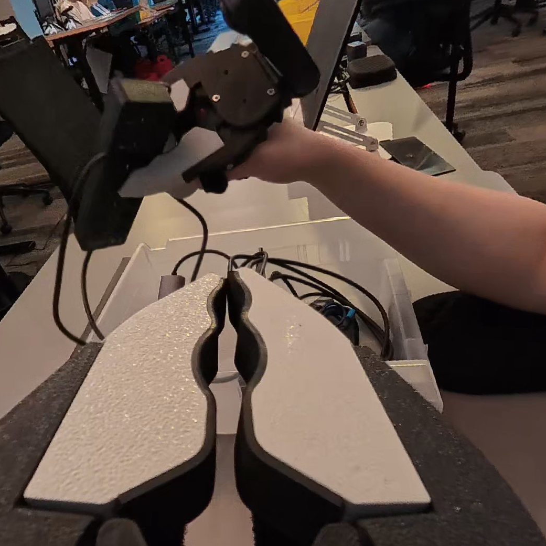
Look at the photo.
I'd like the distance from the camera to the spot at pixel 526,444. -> 0.342 metres
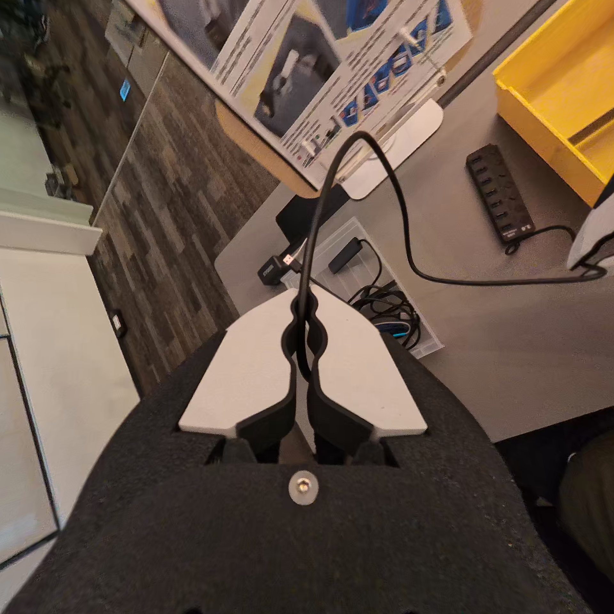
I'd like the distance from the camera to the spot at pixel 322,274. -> 0.648 metres
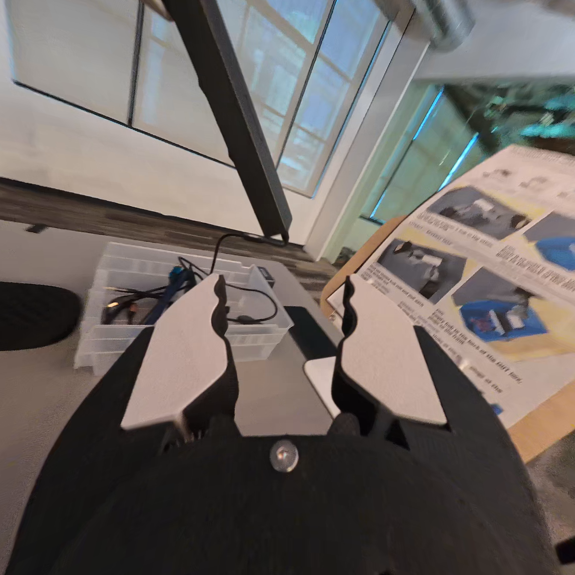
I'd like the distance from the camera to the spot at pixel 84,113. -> 1.979 metres
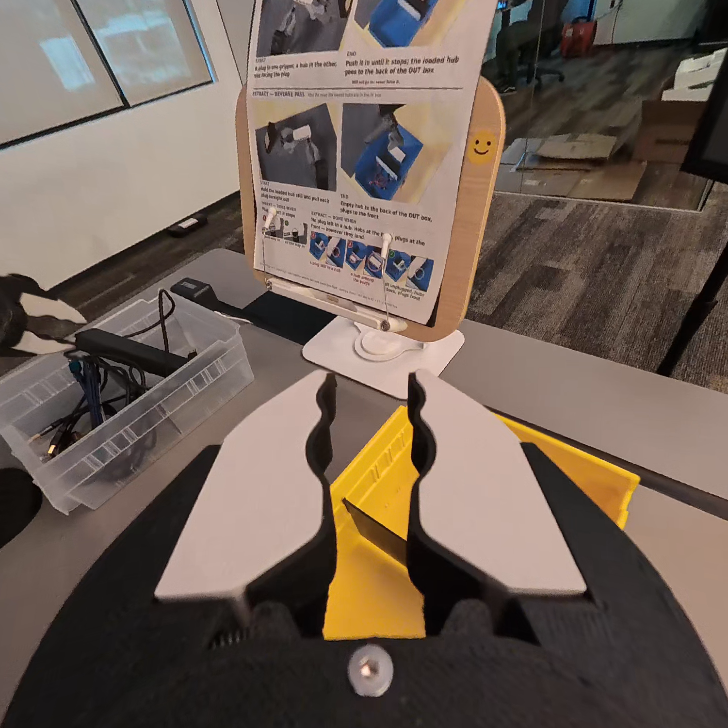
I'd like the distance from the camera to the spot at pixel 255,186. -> 0.519 metres
